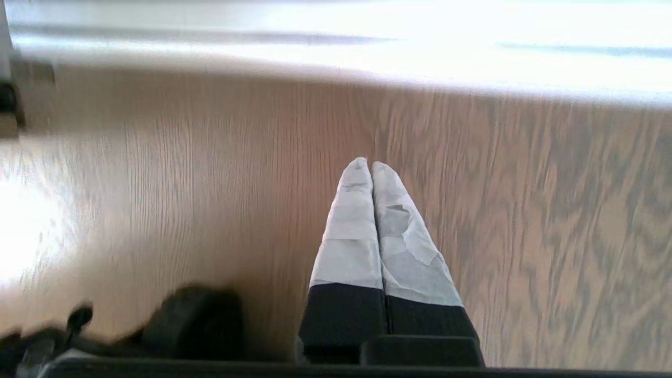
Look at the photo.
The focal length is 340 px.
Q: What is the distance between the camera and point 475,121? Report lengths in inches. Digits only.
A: 13.6
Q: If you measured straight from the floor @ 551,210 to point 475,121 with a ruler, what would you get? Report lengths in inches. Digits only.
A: 4.7
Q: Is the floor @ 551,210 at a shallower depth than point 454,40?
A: no
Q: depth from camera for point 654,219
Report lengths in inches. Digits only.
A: 12.4
